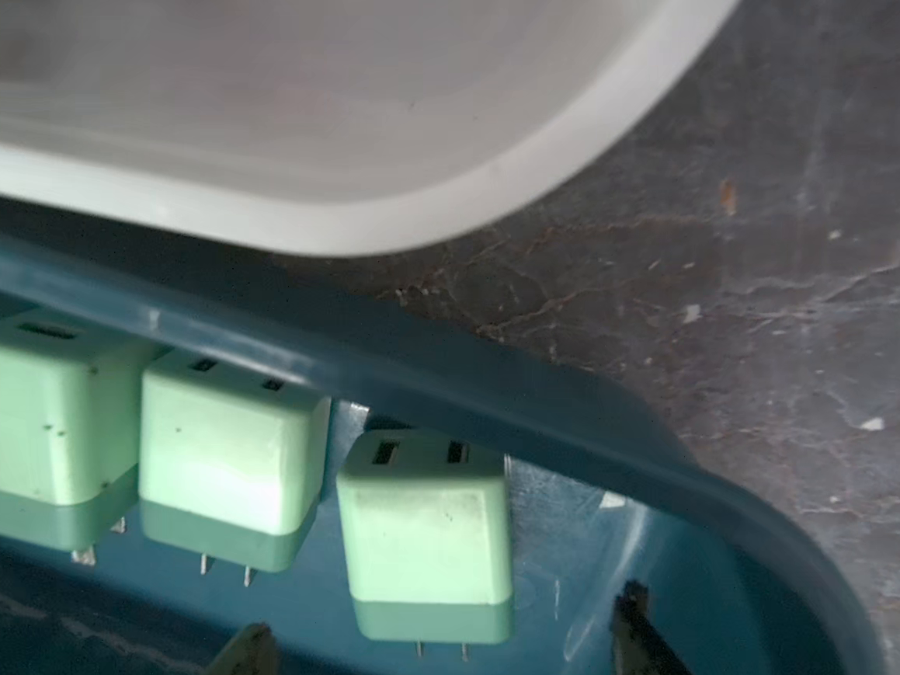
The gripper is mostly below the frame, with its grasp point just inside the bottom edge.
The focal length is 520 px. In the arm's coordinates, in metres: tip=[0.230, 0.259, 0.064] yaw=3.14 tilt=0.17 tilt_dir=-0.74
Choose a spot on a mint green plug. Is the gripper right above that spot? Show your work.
Mint green plug: at (425, 506)
Where the gripper would land: (457, 553)
Offset right in the picture ≈ -0.008 m
Offset up in the picture ≈ 0.011 m
Picture right, in the arm's axes = (cos(yaw), sin(yaw)) = (cos(3.14), sin(3.14)) = (-1.000, 0.002)
Picture up, in the arm's axes = (-sin(yaw), cos(yaw)) = (-0.002, -1.000)
Move = offset right × picture right + offset up × picture up = -0.008 × (-1.000, 0.002) + 0.011 × (-0.002, -1.000) = (0.008, -0.011) m
New position = tip + move = (0.230, 0.259) + (0.008, -0.011) = (0.238, 0.248) m
Distance to move = √(0.008² + (-0.011)²) = 0.014 m
Lined up (within 0.02 m)? 0.014 < 0.02, so yes
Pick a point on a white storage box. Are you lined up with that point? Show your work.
White storage box: at (269, 53)
Where the gripper would land: (457, 553)
Offset right in the picture ≈ -0.044 m
Offset up in the picture ≈ 0.102 m
Picture right, in the arm's axes = (cos(yaw), sin(yaw)) = (cos(3.14), sin(3.14)) = (-1.000, 0.002)
Picture up, in the arm's axes = (-sin(yaw), cos(yaw)) = (-0.002, -1.000)
Move = offset right × picture right + offset up × picture up = -0.044 × (-1.000, 0.002) + 0.102 × (-0.002, -1.000) = (0.044, -0.102) m
New position = tip + move = (0.230, 0.259) + (0.044, -0.102) = (0.274, 0.157) m
Distance to move = √(0.044² + (-0.102)²) = 0.111 m
Lined up (within 0.02 m)? 0.111 ≥ 0.02, so no
